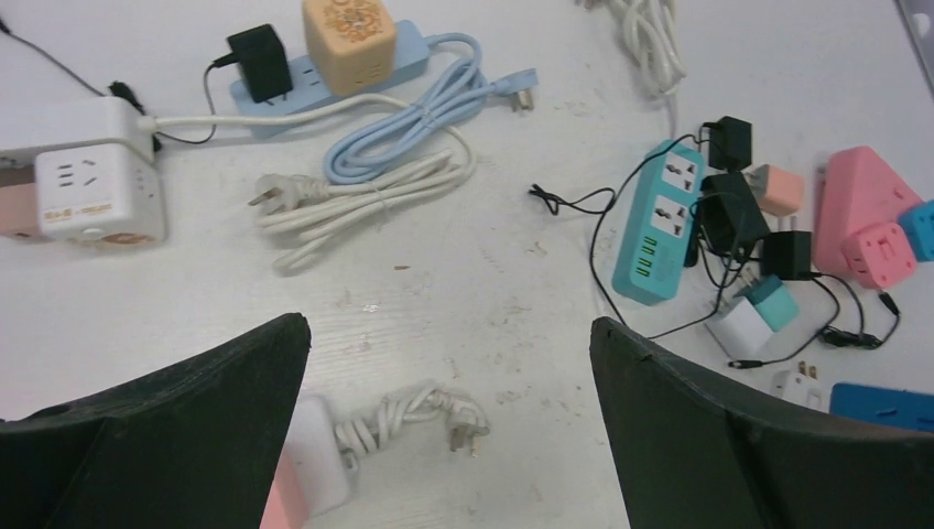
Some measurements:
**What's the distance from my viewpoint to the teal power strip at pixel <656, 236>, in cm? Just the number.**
43.3

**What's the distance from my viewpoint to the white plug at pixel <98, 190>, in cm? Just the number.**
31.3

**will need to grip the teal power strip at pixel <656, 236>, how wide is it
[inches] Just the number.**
2.2

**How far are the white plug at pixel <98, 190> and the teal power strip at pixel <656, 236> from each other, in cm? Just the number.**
43.6

